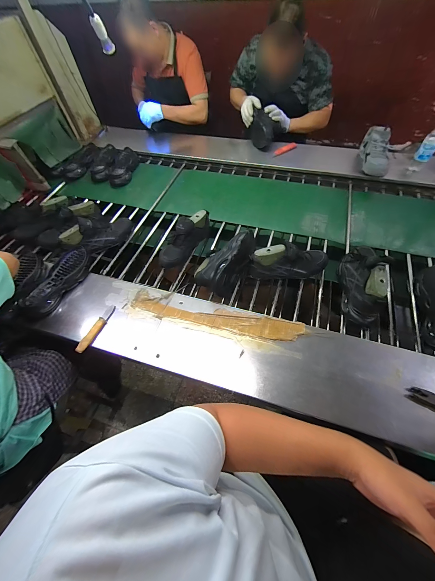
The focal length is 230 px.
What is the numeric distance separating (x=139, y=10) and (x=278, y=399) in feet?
6.357

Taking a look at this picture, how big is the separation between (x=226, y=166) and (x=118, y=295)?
882 millimetres

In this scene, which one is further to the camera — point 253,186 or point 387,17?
point 387,17

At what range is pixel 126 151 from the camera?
1258mm

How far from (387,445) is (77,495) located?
26.14 inches

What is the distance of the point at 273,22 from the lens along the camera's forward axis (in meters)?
1.018

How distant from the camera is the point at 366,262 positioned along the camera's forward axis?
0.698 meters

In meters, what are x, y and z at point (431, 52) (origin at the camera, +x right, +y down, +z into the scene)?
(1.539, -1.710, 1.682)

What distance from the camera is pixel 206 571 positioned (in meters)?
0.170

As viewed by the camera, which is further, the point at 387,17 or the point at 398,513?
the point at 387,17

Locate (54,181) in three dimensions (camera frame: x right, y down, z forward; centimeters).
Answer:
(-82.8, -55.3, 118.8)

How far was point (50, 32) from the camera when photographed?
44.42 inches

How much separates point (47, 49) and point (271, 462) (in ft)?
6.108

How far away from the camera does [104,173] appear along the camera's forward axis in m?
1.170

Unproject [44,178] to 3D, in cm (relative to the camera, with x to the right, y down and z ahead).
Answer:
(-83.7, -54.3, 113.4)

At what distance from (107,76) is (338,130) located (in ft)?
6.449

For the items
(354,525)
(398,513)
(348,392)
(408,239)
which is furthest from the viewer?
(408,239)

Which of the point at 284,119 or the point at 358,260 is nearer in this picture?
the point at 358,260

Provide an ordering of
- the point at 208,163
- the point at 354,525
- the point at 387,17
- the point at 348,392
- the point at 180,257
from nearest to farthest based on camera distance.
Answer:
the point at 354,525
the point at 348,392
the point at 180,257
the point at 208,163
the point at 387,17

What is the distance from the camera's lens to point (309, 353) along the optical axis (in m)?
0.629

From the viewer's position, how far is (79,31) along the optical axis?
123.8 centimetres

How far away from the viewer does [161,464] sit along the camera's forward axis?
0.208 metres

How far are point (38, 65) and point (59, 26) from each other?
0.739 feet
